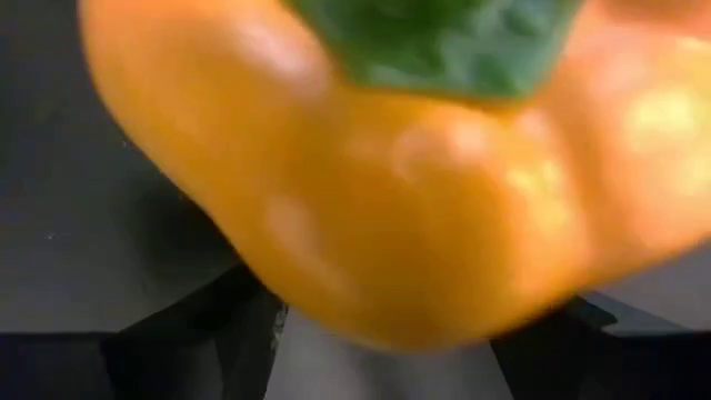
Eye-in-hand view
Q1. Which is the more distant of the surface at (623, 165) and the surface at (162, 255)? Answer in a sentence.
A1. Out of the surface at (623, 165) and the surface at (162, 255), the one further from the camera is the surface at (162, 255).

Q2. Which object lies further away from the lens, the surface at (28, 279) or the surface at (294, 163)? Answer in a sentence.
A2. Between the surface at (28, 279) and the surface at (294, 163), the greater distance from the camera belongs to the surface at (28, 279).

Q3. Tell me the distance between the surface at (623, 165) and the surface at (294, 163). (Unit: cm) Answer in a sentence.
A3. The surface at (623, 165) and the surface at (294, 163) sit about 5.9 cm from each other.

